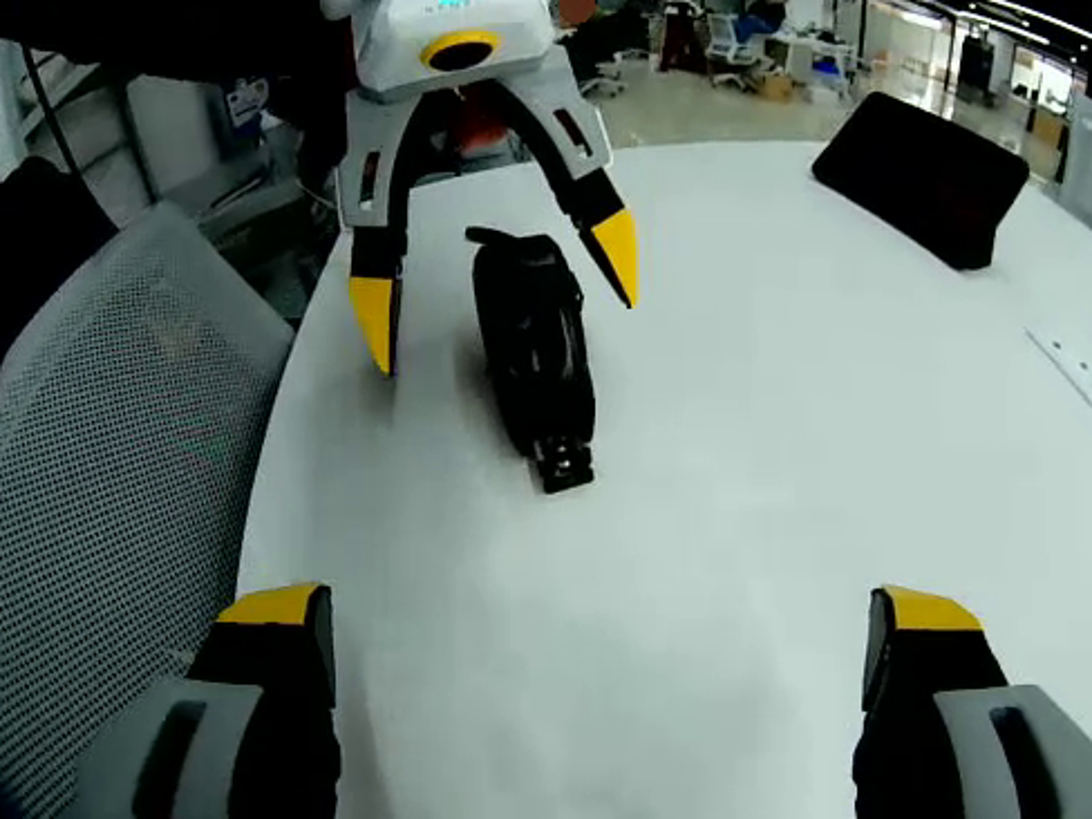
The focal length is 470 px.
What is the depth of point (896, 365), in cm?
25.7
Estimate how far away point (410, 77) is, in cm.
14.5
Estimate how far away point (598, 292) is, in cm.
33.6
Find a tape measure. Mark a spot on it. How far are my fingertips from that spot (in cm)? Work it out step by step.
Where the fingertips would meet: at (614, 572), depth ≈ 12.5 cm
Tape measure: at (533, 350), depth ≈ 20.5 cm
Ahead = object depth - fingertip depth = 20.5 - 12.5 = 8.0 cm
Right of the fingertips ≈ -3.3 cm
Down from the fingertips ≈ -6.4 cm
Straight-line distance = √(ahead² + right² + down²) = √(8.0² + (-3.3)² + (-6.4)²) = 10.8 cm
